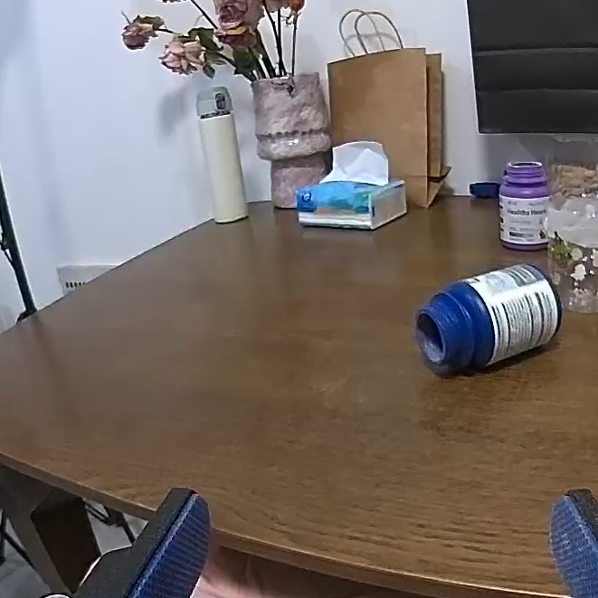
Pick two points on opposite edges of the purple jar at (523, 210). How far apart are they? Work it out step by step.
Physical span: about 10.5 cm
Edge pixels: (523, 161), (523, 250)
Apparent span = 250 - 161 = 89 px
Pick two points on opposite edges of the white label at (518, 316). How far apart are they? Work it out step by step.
Physical span: about 6.0 cm
Edge pixels: (505, 270), (527, 349)
Apparent span = sqrt((527 - 505)^2 + (349 - 270)^2) = 82 px
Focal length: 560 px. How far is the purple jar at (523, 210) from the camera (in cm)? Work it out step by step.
Distance from the camera = focal length * physical span / apparent span = 560 * 10.5 / 89 = 66.1 cm
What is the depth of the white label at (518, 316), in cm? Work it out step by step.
Distance from the camera = focal length * physical span / apparent span = 560 * 6.0 / 82 = 41.0 cm
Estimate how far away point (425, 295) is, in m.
0.539
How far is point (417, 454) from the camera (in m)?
0.321
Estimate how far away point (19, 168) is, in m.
1.340
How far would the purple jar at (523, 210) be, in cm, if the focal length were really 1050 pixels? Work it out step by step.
Distance from the camera = focal length * physical span / apparent span = 1050 * 10.5 / 89 = 123.9 cm
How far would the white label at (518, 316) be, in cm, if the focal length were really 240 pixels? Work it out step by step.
Distance from the camera = focal length * physical span / apparent span = 240 * 6.0 / 82 = 17.6 cm
